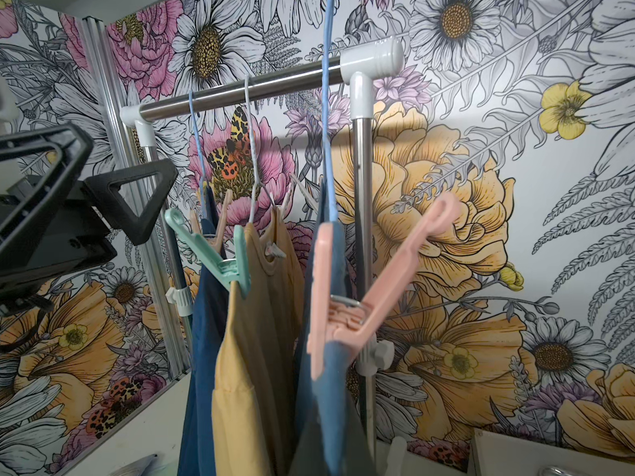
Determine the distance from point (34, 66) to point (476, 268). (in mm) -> 958 mm.
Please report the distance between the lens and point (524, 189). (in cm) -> 40.0 cm.
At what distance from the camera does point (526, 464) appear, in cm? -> 40.5 cm.
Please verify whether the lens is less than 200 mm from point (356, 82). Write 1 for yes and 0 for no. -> 0
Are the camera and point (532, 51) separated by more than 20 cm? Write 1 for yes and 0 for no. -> 1
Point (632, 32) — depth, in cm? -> 31.3 cm.
